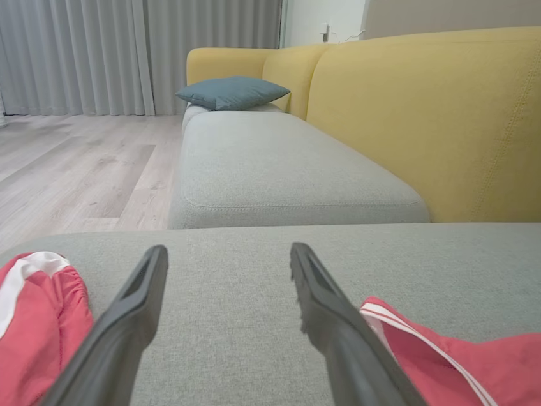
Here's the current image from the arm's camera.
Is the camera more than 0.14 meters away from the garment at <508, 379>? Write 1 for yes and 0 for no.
1
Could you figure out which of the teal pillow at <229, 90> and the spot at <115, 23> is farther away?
The spot at <115, 23>.
